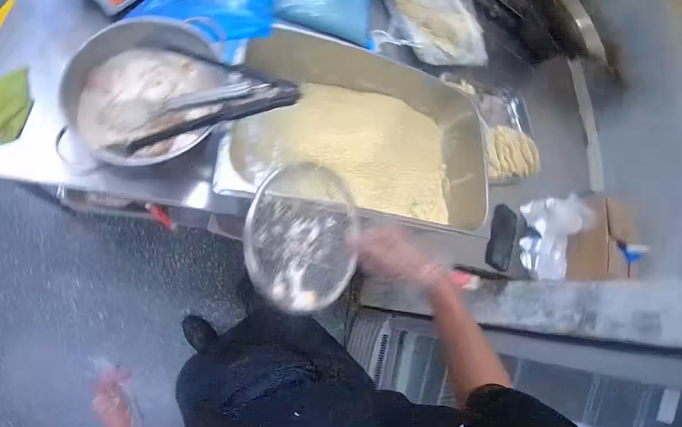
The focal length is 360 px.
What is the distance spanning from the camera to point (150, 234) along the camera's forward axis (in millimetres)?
1169

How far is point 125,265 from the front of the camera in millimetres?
1118

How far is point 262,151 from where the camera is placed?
0.632m

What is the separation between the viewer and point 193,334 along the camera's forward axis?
1.171 metres

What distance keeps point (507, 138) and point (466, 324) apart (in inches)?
24.20

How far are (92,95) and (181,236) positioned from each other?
86.2cm

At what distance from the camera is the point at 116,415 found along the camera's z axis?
39.3cm

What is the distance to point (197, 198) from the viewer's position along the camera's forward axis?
0.703 meters

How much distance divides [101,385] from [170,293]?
0.786 m

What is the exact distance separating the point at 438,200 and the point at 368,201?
188 millimetres

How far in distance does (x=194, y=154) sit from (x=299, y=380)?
1.450ft

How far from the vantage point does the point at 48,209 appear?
3.239 feet

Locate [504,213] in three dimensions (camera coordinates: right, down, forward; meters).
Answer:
(0.436, -0.010, 0.873)

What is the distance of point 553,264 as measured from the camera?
839 millimetres

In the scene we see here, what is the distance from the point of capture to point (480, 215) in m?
0.762

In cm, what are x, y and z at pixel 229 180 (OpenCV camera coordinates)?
(-14.9, -4.6, 46.5)

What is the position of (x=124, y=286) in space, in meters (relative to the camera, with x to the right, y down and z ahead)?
(-0.779, 0.252, 1.094)
